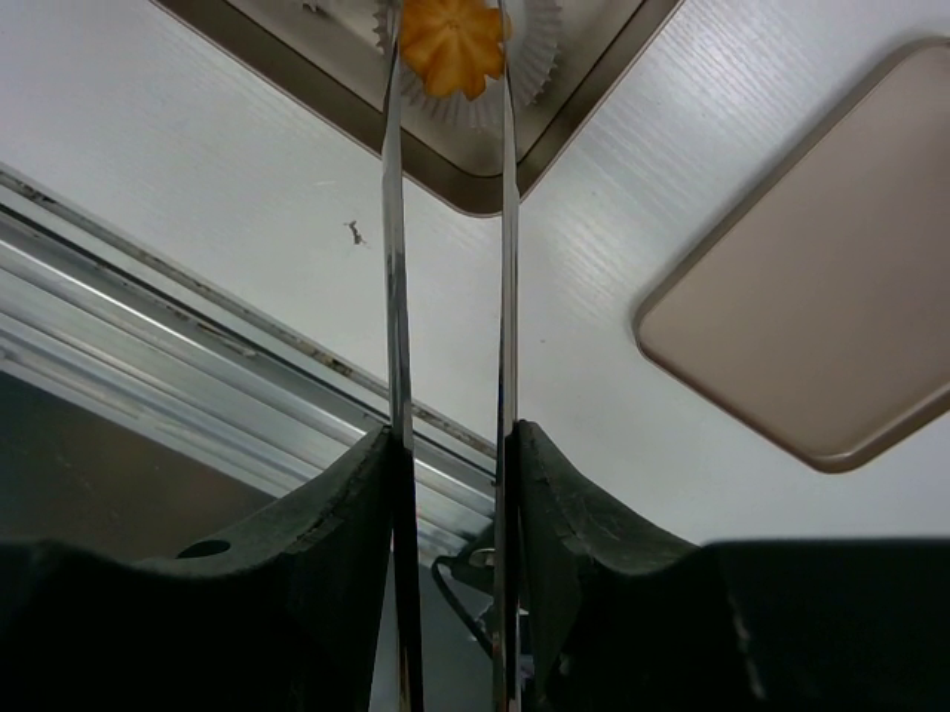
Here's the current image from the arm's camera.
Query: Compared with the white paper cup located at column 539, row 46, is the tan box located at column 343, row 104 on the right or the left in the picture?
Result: left
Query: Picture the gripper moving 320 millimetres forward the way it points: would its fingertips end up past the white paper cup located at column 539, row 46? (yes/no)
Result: yes
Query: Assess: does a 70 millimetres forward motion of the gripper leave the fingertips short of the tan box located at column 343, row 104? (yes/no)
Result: yes
